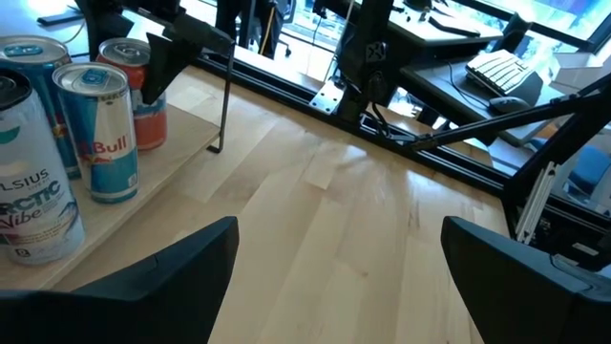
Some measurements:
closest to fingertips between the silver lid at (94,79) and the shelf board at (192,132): silver lid
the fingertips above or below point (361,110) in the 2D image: below
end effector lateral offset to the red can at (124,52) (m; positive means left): +0.202
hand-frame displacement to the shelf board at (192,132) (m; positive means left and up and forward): (+0.179, -0.039, +0.342)
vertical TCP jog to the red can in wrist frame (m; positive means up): +0.067
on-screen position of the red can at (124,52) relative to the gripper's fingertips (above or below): above
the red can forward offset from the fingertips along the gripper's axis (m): 0.245
